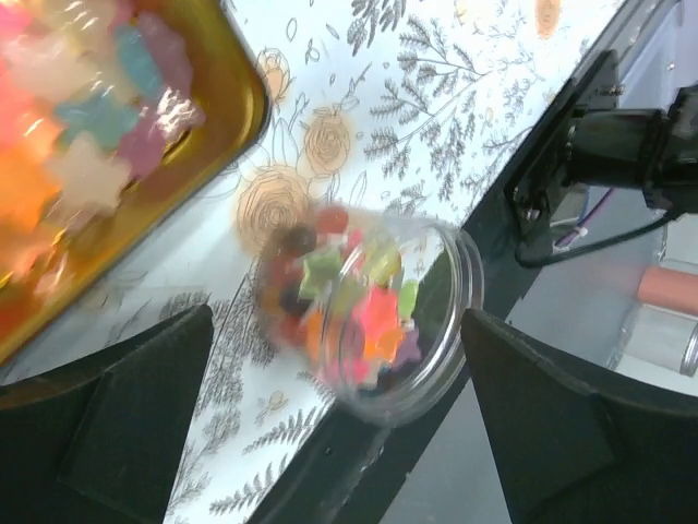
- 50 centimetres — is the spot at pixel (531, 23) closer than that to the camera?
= yep
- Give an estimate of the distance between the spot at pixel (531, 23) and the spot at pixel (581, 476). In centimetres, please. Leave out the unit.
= 30.7
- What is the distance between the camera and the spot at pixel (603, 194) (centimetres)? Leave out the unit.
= 45.9
